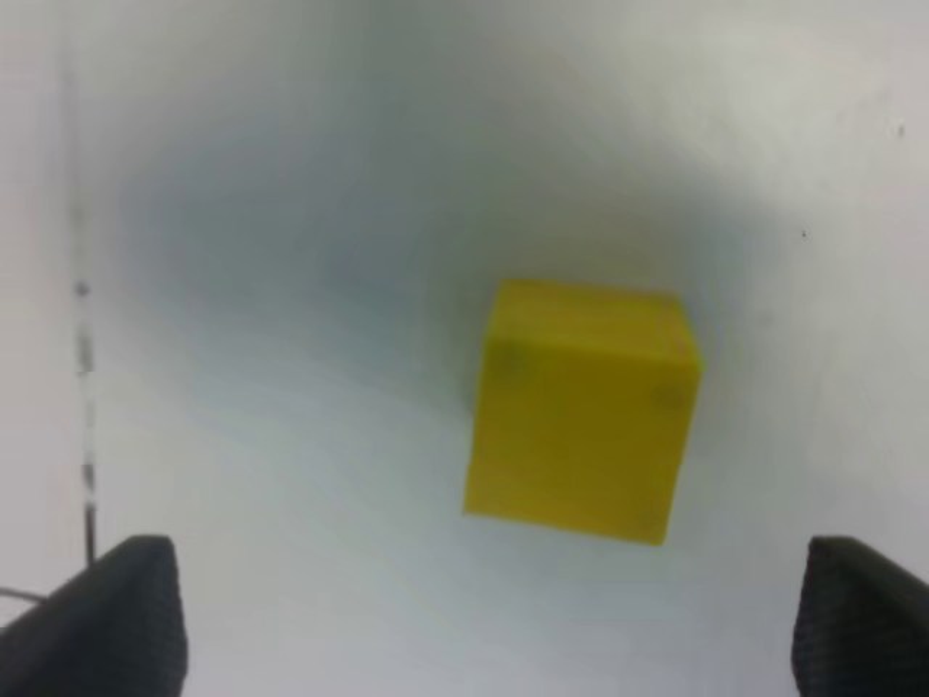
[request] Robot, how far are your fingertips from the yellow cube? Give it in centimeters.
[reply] 5.3 cm
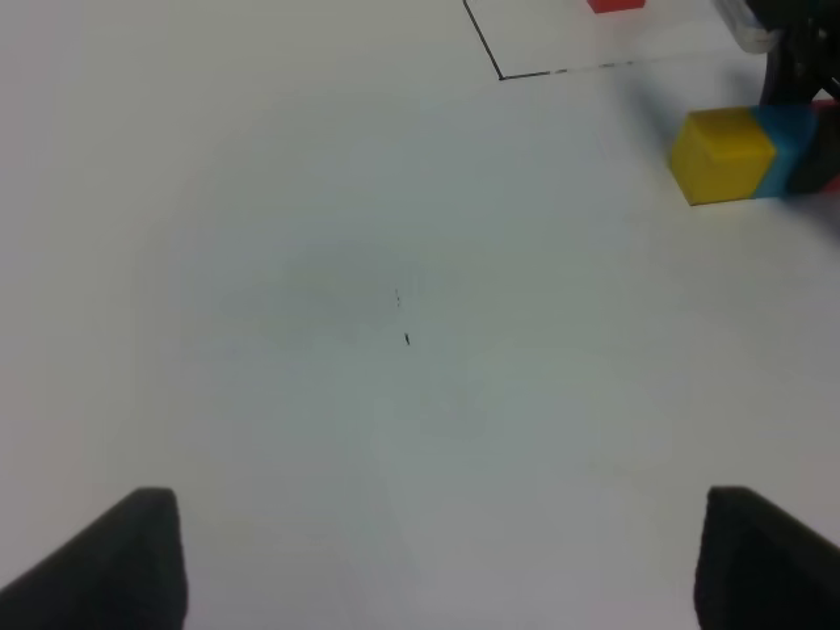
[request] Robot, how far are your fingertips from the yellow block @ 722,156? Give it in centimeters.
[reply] 37.8 cm
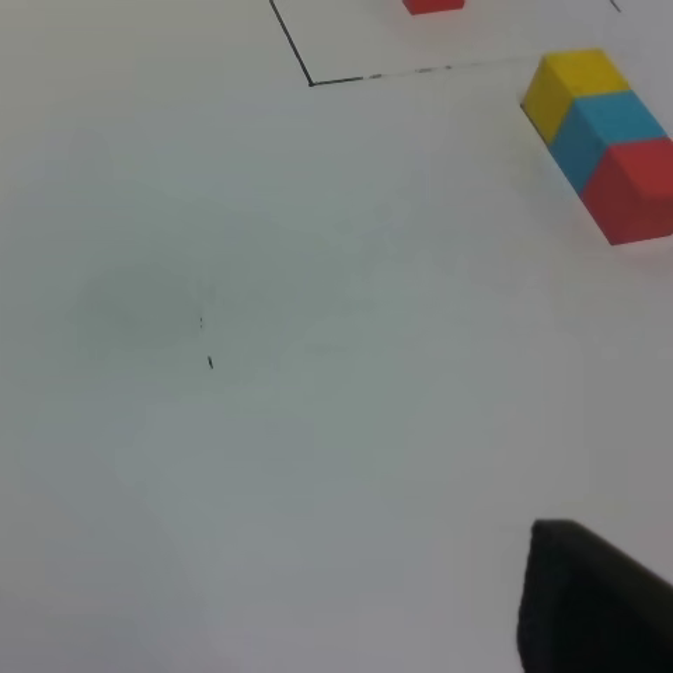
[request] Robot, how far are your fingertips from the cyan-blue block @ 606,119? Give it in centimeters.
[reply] 42.6 cm
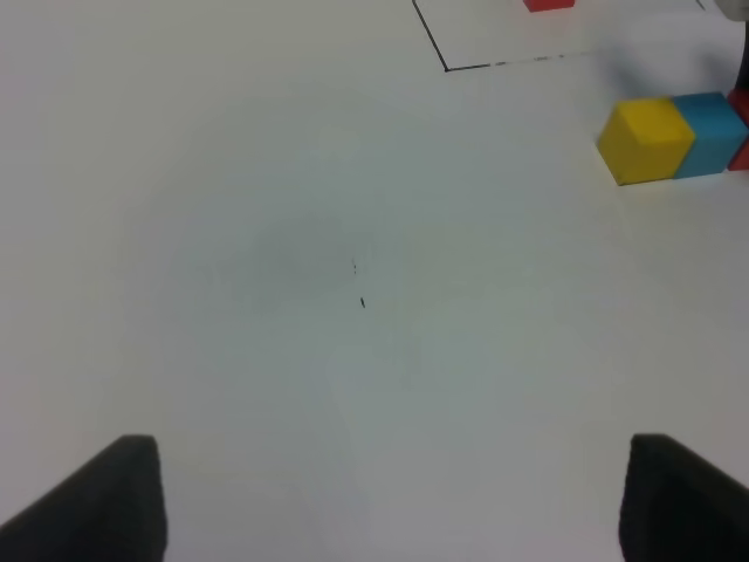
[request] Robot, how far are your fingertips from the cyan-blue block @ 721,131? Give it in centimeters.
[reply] 41.0 cm
